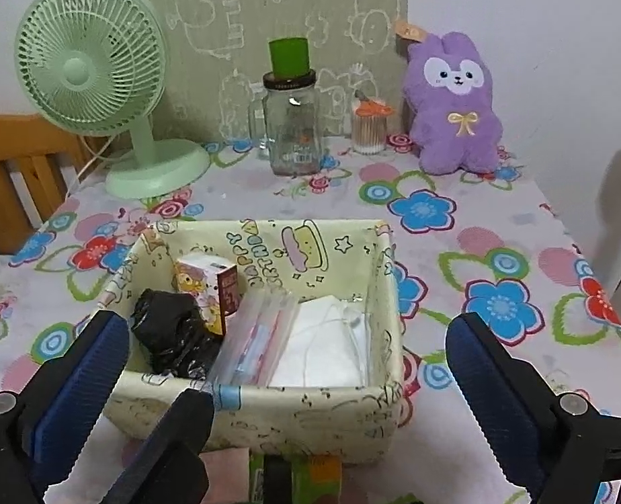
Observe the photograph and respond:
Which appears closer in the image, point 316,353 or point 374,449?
point 374,449

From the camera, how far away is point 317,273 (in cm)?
33.6

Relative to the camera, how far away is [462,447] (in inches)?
10.17

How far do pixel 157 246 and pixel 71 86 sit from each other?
0.861ft

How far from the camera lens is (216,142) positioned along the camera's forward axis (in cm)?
68.9

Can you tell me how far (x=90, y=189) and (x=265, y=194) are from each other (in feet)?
0.98

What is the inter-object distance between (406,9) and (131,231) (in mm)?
518

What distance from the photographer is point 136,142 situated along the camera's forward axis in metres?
0.57

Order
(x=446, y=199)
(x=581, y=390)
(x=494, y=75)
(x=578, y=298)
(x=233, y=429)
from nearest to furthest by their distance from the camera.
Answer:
(x=233, y=429) < (x=581, y=390) < (x=578, y=298) < (x=446, y=199) < (x=494, y=75)

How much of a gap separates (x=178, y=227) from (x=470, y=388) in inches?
10.81

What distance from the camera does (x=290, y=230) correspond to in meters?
0.32

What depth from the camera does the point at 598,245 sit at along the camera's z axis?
0.81 m

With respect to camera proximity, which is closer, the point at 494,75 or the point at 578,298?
the point at 578,298

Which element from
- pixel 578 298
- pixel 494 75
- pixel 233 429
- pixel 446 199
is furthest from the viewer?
pixel 494 75

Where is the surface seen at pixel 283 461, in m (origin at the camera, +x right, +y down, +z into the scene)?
(-0.015, 0.135, 0.241)

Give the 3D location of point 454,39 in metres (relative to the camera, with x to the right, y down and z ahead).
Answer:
(0.226, -0.316, 0.544)

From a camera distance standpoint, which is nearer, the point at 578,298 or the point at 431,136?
the point at 578,298

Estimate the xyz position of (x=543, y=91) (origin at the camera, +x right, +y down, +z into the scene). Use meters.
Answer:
(0.416, -0.267, 0.606)

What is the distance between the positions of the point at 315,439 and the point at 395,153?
0.48 metres

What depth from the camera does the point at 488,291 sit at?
1.227 ft

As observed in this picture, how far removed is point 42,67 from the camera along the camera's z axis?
1.308 feet

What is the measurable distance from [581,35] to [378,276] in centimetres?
62.7

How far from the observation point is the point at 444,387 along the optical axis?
301 millimetres
